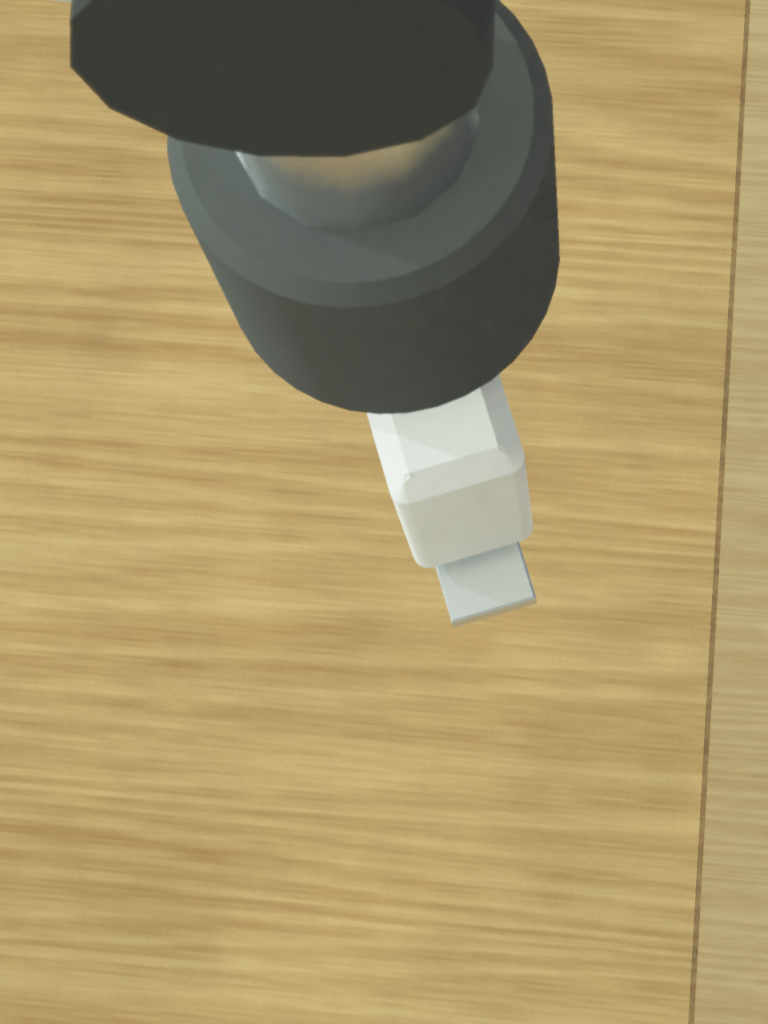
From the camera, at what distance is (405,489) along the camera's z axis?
364 millimetres

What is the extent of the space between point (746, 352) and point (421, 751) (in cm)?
72.7

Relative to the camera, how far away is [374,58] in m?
0.239

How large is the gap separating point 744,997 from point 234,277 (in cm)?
98.2

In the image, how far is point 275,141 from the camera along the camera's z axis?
263 mm

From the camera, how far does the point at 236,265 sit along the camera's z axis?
31.4cm

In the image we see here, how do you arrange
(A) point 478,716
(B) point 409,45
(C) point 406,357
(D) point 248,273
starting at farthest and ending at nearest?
(A) point 478,716, (C) point 406,357, (D) point 248,273, (B) point 409,45

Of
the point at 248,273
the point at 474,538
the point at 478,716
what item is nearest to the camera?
the point at 248,273

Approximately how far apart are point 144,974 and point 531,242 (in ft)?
1.259

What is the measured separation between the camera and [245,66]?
24.3 centimetres

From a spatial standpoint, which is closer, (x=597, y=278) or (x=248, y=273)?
(x=248, y=273)

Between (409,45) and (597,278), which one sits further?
(597,278)

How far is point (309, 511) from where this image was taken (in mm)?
678

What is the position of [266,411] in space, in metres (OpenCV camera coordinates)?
(-0.041, -0.035, 0.688)

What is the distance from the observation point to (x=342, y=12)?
0.229 metres

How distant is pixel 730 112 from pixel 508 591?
0.347 m

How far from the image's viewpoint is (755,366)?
1.315 metres

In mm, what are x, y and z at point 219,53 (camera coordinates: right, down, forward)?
(-20, -56, 240)

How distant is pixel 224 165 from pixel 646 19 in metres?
0.438

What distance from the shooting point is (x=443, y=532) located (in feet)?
1.281

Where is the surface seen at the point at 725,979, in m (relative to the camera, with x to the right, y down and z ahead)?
(0.210, 0.287, 1.213)

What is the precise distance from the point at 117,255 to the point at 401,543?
0.487 ft
